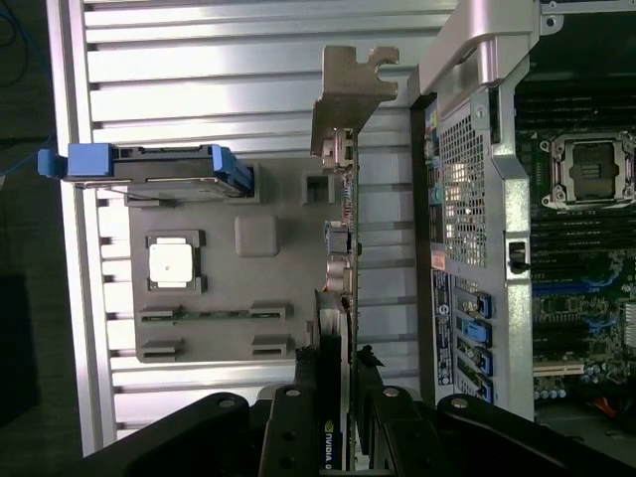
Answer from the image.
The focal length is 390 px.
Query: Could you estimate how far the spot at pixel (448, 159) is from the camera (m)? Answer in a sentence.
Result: That's 0.334 m.
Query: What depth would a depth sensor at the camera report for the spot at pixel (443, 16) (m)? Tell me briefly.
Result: 0.399 m from the camera.
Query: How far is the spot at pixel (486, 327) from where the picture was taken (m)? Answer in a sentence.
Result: The depth is 0.268 m.
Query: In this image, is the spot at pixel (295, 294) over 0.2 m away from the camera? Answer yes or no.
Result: Yes.
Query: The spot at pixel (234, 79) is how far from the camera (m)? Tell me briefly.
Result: Roughly 0.403 m from the viewpoint.
